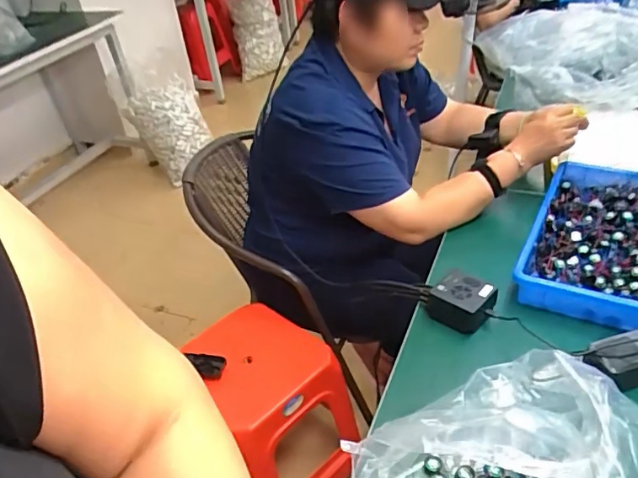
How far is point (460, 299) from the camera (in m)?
0.740
